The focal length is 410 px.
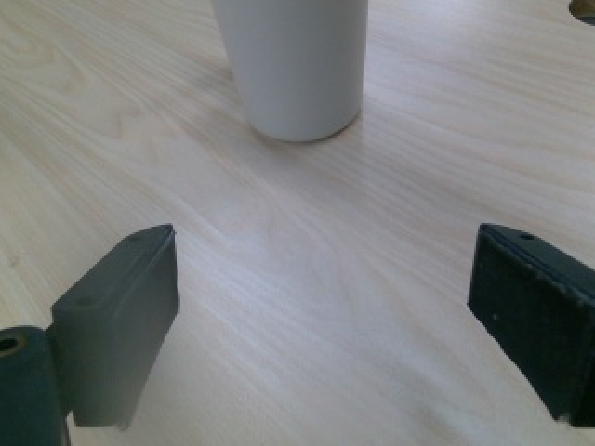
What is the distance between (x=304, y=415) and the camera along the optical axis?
0.146 metres

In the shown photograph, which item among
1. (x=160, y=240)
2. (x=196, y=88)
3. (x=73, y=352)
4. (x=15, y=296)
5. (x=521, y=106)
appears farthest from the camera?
(x=196, y=88)

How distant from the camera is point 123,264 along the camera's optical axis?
0.079 metres

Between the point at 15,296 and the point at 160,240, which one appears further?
the point at 15,296

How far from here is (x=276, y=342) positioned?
0.162m

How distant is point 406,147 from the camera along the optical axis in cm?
21.8

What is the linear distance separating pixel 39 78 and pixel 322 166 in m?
0.246

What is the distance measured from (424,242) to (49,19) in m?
0.396

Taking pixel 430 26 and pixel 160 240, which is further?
pixel 430 26

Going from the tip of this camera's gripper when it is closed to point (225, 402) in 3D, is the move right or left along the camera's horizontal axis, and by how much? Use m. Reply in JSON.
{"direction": "left", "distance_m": 0.033}

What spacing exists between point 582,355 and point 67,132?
0.947 feet

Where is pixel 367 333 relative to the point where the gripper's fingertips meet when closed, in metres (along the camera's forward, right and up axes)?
(0.048, 0.022, -0.037)

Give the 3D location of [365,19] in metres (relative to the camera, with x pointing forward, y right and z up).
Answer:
(0.189, 0.032, 0.095)

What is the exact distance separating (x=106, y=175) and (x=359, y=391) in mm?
181

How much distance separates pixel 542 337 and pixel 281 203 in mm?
143

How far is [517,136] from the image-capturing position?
21.5 cm

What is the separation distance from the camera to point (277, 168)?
219 millimetres

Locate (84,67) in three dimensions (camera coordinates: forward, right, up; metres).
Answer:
(0.308, -0.166, 0.121)

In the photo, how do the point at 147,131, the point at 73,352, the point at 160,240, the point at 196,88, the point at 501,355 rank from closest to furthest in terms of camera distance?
the point at 73,352 < the point at 160,240 < the point at 501,355 < the point at 147,131 < the point at 196,88

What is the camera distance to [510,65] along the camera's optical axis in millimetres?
249

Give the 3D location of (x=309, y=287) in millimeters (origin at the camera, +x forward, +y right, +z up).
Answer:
(175, 5, -28)

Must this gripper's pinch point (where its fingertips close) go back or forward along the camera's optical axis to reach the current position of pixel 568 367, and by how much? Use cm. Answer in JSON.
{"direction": "back", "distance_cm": 4.2}

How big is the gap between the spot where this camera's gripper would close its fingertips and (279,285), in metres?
0.069

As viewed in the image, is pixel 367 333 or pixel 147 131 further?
pixel 147 131

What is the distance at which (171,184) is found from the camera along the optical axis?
0.221 meters

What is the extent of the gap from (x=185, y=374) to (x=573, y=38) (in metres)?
0.299

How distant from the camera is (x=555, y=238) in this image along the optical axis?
17.7 centimetres
